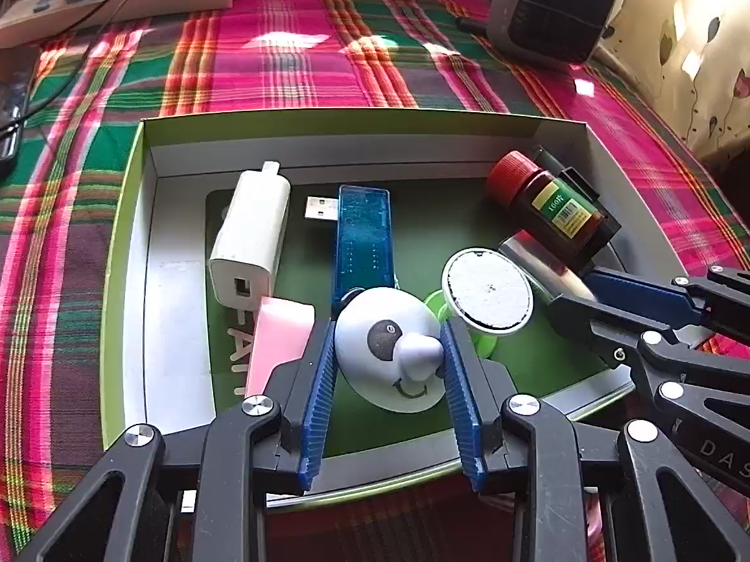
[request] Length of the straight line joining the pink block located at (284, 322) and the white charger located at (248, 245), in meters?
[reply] 0.026 m
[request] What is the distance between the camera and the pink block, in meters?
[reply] 0.119 m
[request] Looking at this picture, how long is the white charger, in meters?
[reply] 0.052 m
